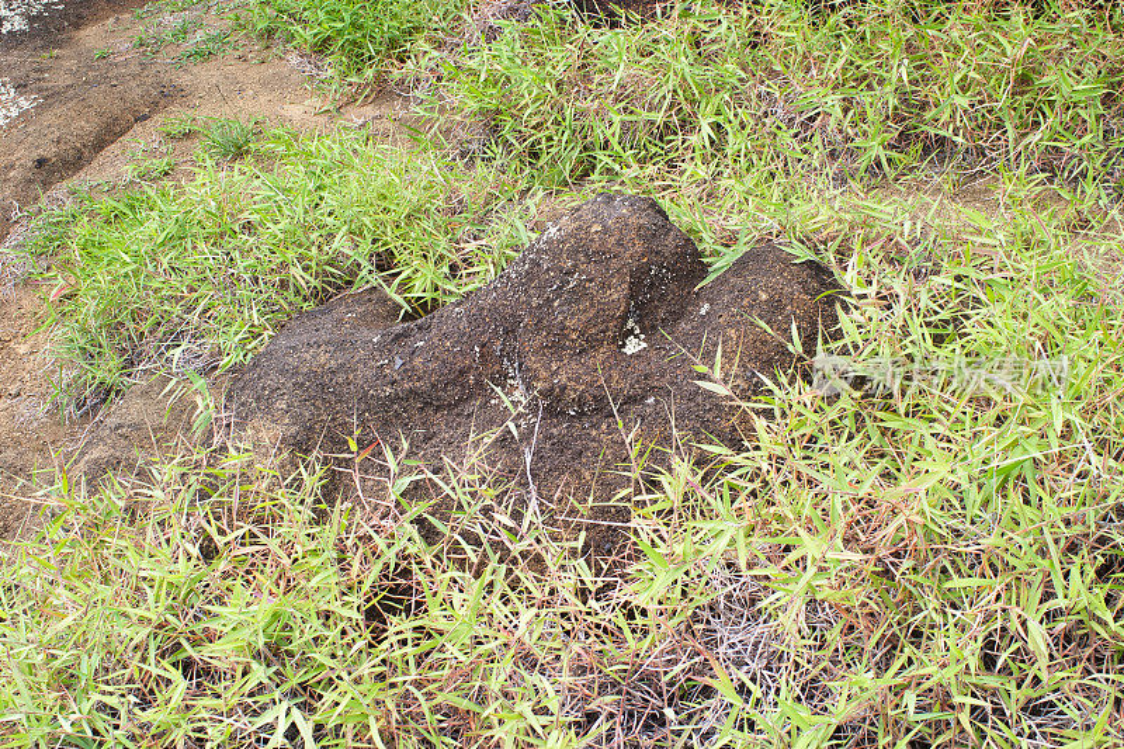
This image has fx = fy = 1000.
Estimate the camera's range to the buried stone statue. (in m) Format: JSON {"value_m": 2.26}
